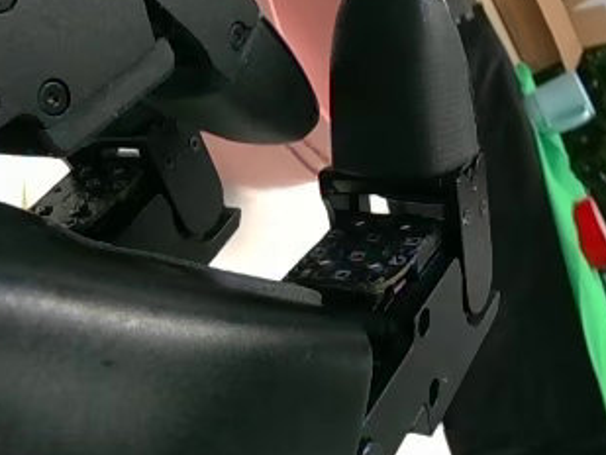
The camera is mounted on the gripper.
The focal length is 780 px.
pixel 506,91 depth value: 44.2 inches
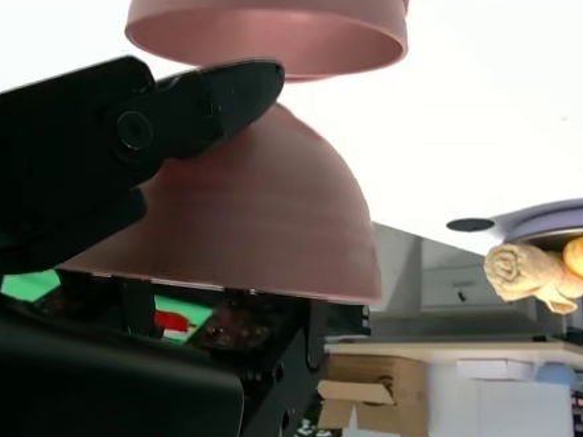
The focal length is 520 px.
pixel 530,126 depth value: 17.2 inches
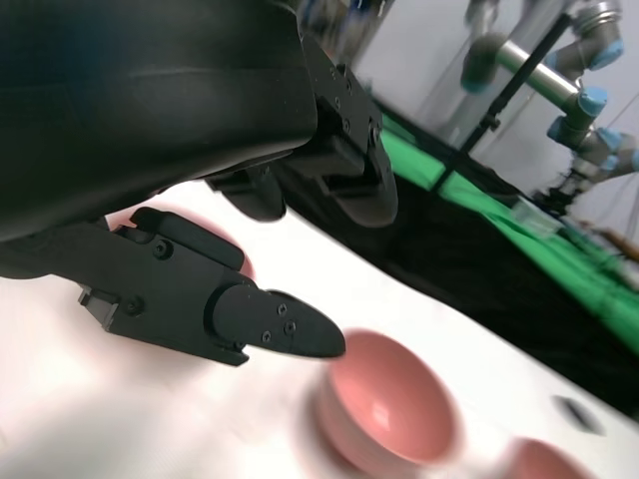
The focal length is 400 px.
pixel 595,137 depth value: 45.3 inches
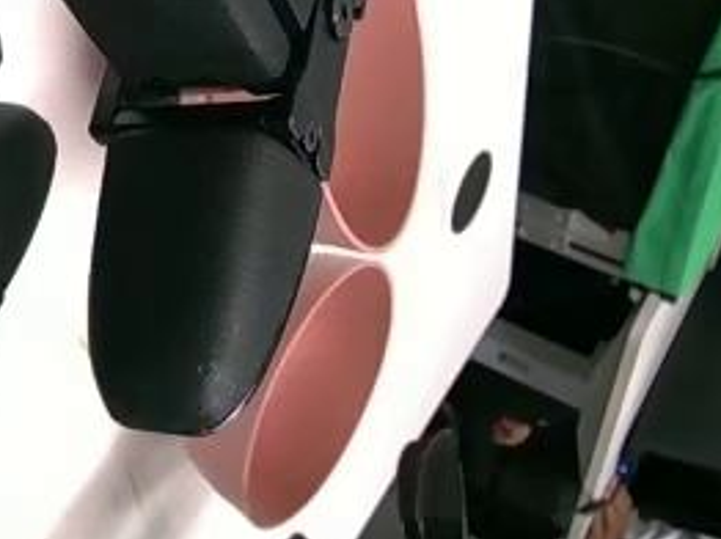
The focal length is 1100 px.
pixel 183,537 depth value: 21.8 inches
